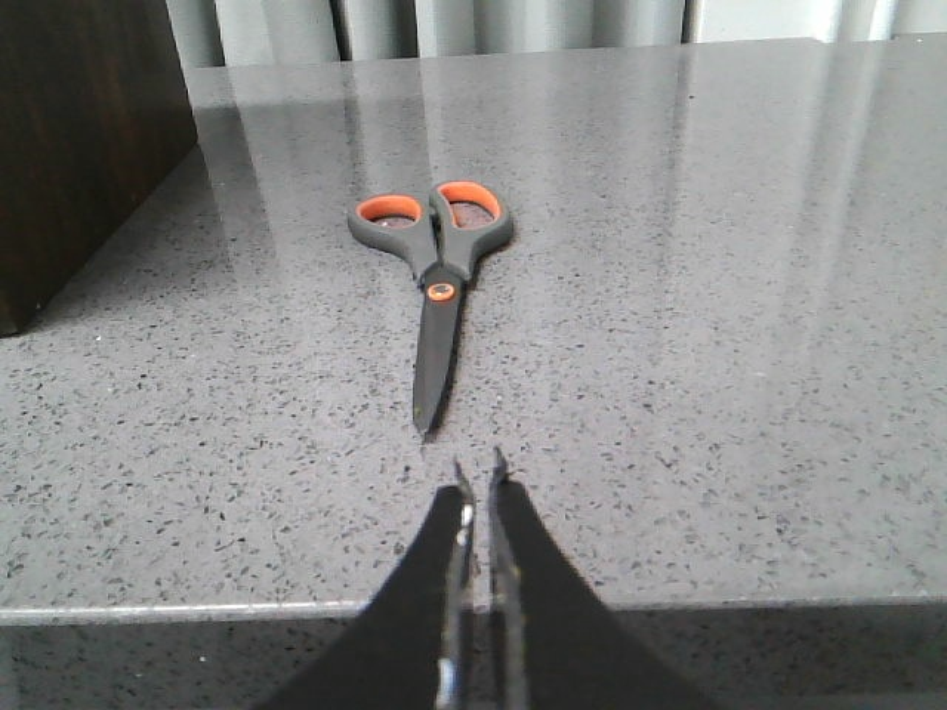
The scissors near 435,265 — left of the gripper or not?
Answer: yes
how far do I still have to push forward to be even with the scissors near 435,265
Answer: 19.9 centimeters
